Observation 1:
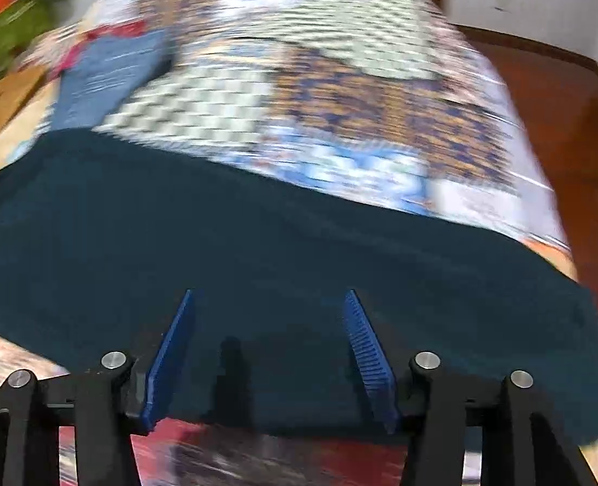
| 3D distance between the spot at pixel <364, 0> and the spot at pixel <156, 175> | 18.2 in |
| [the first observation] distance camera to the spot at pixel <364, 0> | 17.5 in |
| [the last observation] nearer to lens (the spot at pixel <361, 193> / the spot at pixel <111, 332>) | the spot at pixel <111, 332> |
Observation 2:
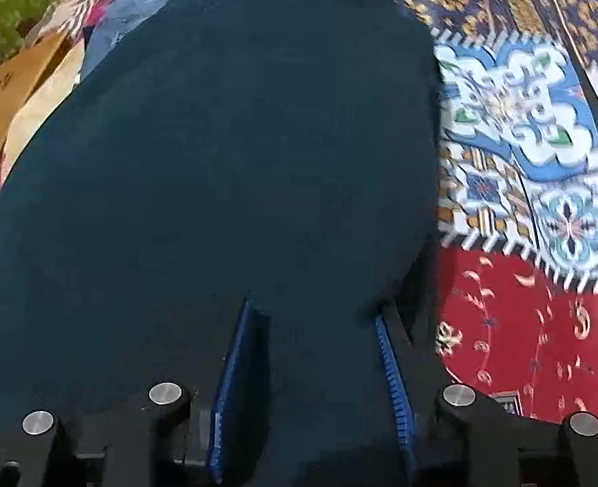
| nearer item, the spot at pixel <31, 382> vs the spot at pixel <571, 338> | the spot at pixel <31, 382> |
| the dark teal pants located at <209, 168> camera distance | 6.0 in |
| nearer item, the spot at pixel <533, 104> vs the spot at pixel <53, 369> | the spot at pixel <53, 369> |
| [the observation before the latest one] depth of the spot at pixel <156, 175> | 9.7 in |
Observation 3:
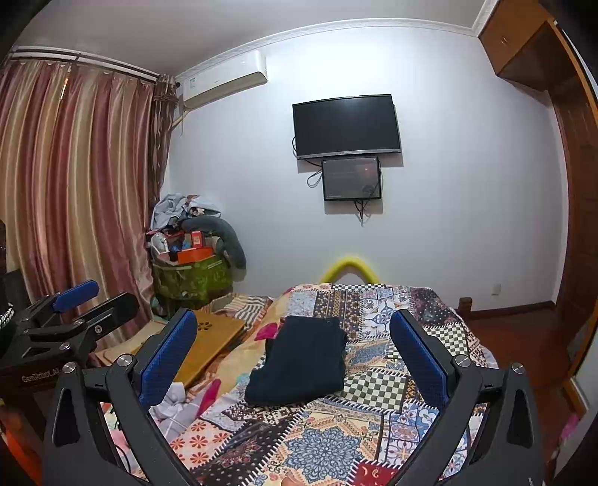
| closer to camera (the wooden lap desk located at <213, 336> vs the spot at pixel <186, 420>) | the spot at pixel <186, 420> |
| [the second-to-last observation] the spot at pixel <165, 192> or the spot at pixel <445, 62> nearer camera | the spot at pixel <165, 192> |
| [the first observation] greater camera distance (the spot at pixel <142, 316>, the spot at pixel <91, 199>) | the spot at pixel <91, 199> |
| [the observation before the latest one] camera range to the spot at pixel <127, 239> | 5.6 in |
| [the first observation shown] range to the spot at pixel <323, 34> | 16.3 in |
